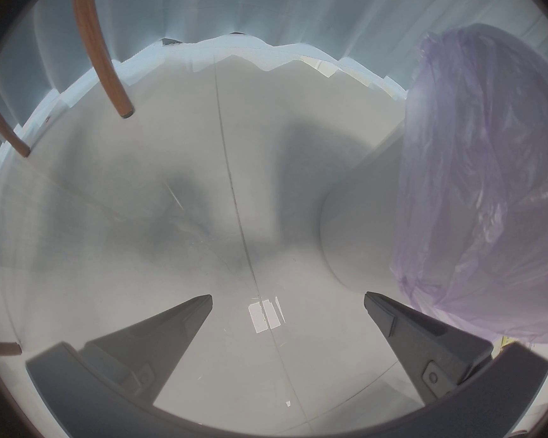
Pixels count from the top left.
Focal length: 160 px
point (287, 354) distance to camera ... 165 millimetres.
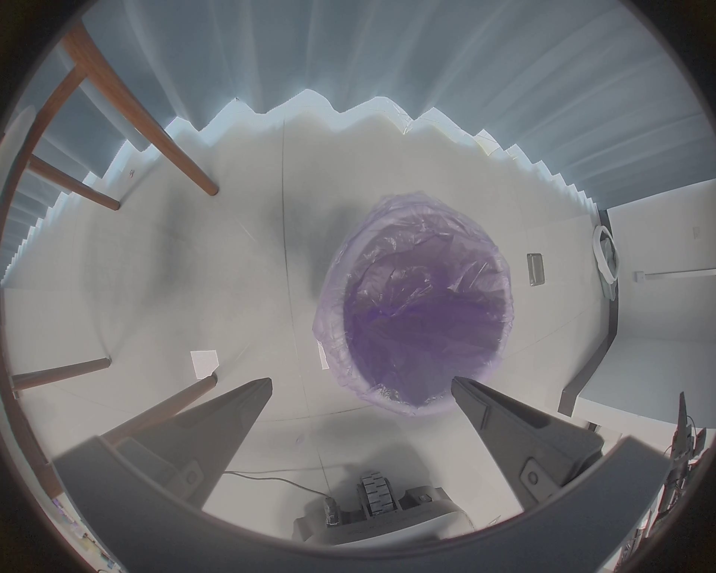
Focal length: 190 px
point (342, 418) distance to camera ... 400 millimetres.
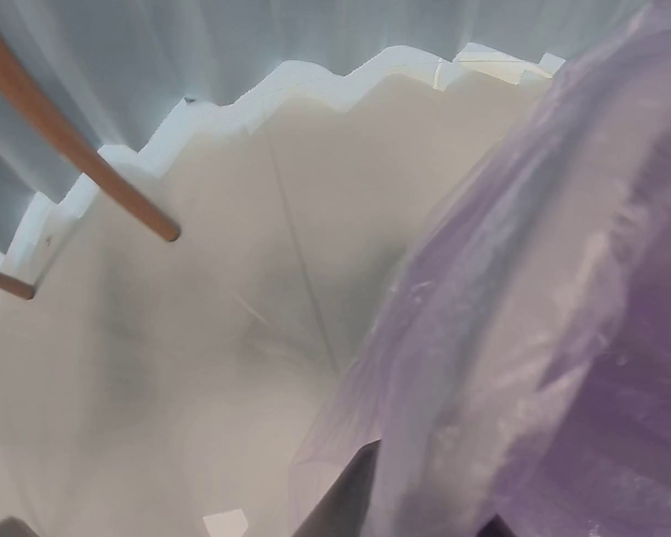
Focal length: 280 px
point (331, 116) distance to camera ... 458 millimetres.
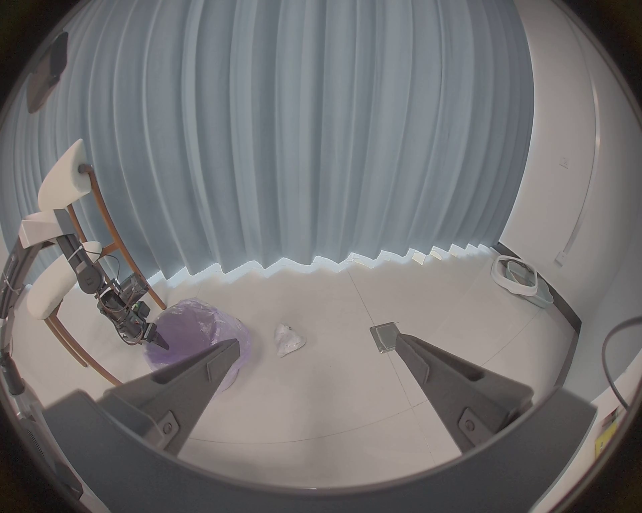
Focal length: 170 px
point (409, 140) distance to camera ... 647 millimetres.
